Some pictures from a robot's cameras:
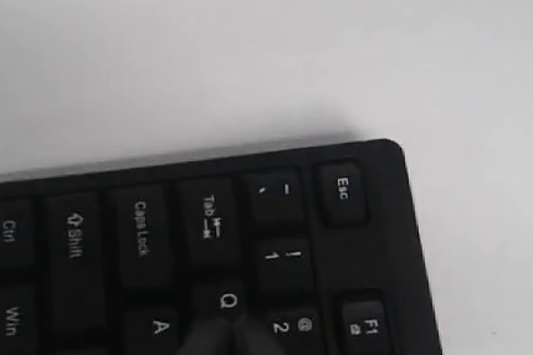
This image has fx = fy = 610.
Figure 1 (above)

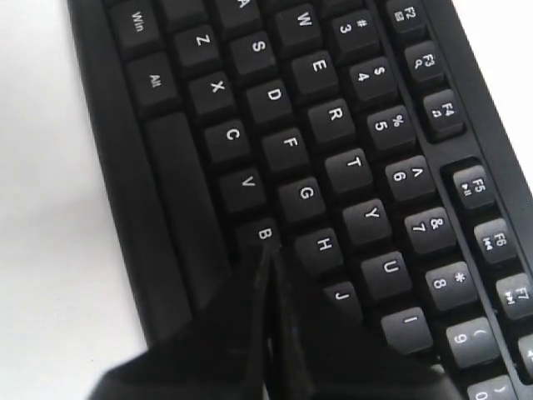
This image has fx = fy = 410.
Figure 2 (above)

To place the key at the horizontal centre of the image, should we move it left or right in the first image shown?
Right
